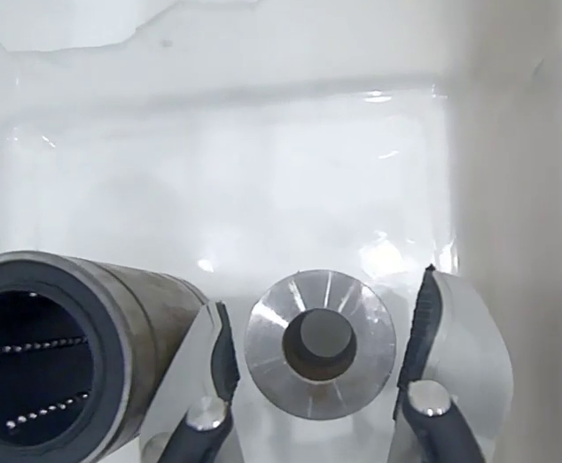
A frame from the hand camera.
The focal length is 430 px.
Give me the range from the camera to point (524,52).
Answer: Looks like 0.106 m.
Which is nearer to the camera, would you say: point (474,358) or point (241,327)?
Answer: It looks like point (474,358) is nearer.
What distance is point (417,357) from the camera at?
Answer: 0.096 m, roughly.
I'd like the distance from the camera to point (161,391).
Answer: Roughly 0.095 m.
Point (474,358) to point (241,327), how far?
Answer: Just about 0.090 m.
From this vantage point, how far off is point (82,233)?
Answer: Roughly 0.172 m.
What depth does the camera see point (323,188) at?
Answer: I'd say 0.161 m.
